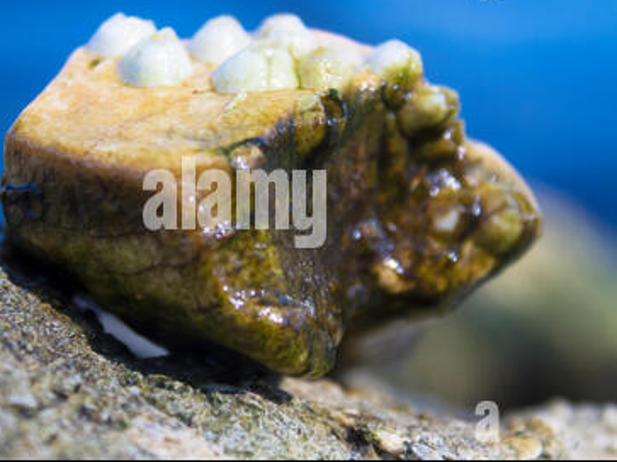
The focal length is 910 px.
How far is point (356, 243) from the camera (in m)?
0.118
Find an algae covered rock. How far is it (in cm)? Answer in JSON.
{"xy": [262, 123], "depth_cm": 9.9}
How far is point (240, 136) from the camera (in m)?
0.097
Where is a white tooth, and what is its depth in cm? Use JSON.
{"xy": [257, 70], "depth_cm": 10.7}
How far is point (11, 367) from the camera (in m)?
0.085
